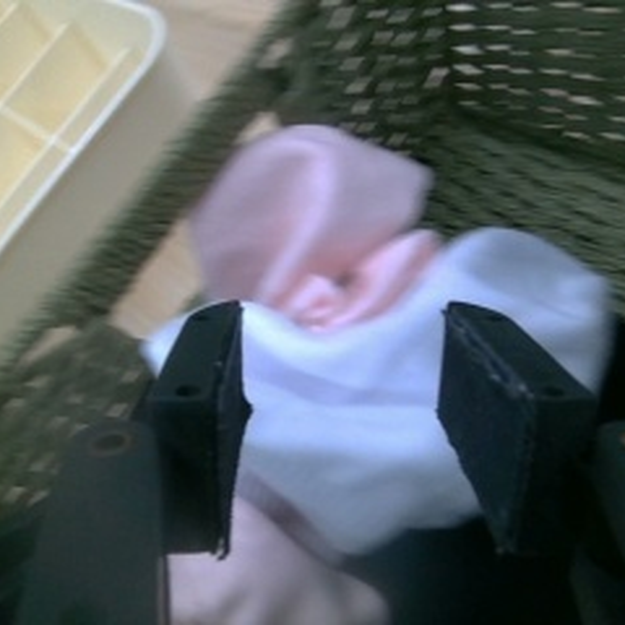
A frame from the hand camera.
The real-world width of the pink cloth at (308, 246) is close to 6.9 cm.
In this image, the depth of the pink cloth at (308, 246) is roughly 16.5 cm.
